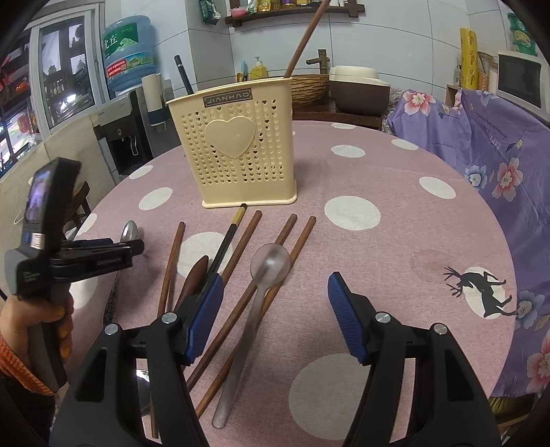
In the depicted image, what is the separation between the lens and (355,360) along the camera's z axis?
0.123m

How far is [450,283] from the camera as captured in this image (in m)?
0.151

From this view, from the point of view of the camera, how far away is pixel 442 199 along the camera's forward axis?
25.1 centimetres

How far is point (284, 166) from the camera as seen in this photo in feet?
0.795

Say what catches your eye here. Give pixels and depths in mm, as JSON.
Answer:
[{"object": "metal spoon", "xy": [128, 231], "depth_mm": 240}, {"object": "pink dotted tablecloth", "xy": [395, 247], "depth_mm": 200}, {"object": "pale plastic spoon", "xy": [264, 275], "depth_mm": 176}, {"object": "cream utensil holder", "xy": [243, 152], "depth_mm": 230}]

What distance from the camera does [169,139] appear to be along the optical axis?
0.909m

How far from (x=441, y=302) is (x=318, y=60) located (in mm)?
1134

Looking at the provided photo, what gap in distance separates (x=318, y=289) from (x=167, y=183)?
0.348 m

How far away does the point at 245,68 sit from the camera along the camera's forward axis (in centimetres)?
101.5

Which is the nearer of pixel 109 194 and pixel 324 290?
pixel 324 290

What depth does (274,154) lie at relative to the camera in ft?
0.762

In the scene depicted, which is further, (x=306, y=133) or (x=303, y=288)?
(x=306, y=133)

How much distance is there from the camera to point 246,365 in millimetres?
129

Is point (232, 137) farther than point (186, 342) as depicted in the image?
Yes

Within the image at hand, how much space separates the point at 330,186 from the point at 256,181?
11.2 cm

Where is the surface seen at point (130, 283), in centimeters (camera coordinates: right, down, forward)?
(-16.7, 7.1, 19.4)

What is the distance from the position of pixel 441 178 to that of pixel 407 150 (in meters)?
0.127

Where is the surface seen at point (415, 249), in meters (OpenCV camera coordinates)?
(0.152, 0.030, 0.191)
